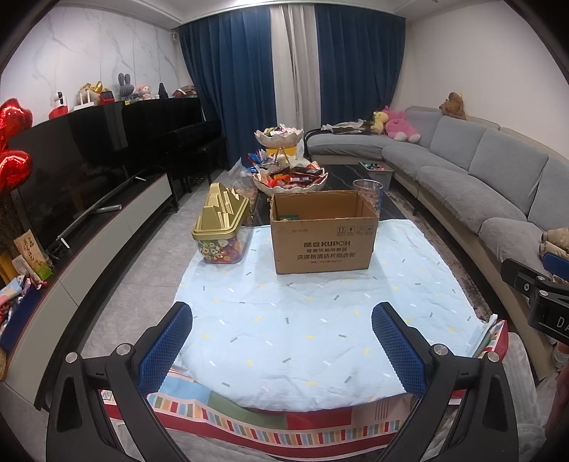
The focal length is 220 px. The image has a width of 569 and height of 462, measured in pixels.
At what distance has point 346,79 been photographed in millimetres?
2150

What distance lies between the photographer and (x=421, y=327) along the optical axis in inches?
14.11

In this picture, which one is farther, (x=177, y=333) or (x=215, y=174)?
(x=215, y=174)

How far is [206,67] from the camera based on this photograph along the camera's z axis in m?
2.032

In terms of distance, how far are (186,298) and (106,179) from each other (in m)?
1.466

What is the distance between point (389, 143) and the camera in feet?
6.081

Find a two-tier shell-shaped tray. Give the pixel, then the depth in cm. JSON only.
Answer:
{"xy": [290, 178], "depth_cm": 75.6}

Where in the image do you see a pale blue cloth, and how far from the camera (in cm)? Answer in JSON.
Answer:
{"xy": [302, 320], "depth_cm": 41.9}

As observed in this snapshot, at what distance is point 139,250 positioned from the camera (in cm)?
138.0

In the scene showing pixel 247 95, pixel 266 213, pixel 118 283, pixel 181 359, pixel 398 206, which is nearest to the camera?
pixel 181 359

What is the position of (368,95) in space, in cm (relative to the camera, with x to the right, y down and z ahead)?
(113.5, -192.4, 225.4)

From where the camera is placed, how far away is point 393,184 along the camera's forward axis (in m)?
1.904

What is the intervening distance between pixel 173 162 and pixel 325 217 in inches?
67.31

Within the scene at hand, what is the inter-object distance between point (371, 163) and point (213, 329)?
6.786 ft

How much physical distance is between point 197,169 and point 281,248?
1.974 m

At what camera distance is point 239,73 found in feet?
6.787

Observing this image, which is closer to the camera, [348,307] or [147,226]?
[348,307]

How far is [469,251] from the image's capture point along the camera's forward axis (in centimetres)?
85.5

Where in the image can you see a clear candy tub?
(222, 231)

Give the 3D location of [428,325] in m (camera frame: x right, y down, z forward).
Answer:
(0.305, 0.175, 0.357)
